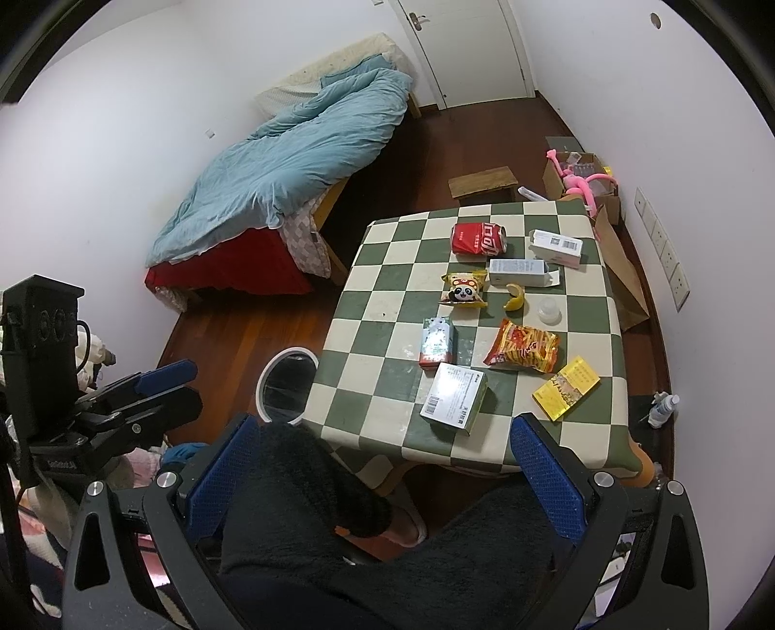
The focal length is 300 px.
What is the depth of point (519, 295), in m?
0.460
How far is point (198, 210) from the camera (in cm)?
142.6
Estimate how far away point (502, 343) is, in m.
0.439
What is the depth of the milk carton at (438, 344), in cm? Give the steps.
Real size ≈ 5.4 cm
Opposite edges: (420, 344), (454, 344)
Apparent size = 454 − 420 = 34 px
Depth = focal length × real size ÷ apparent size = 300 × 5.4 ÷ 34 = 47.6 cm
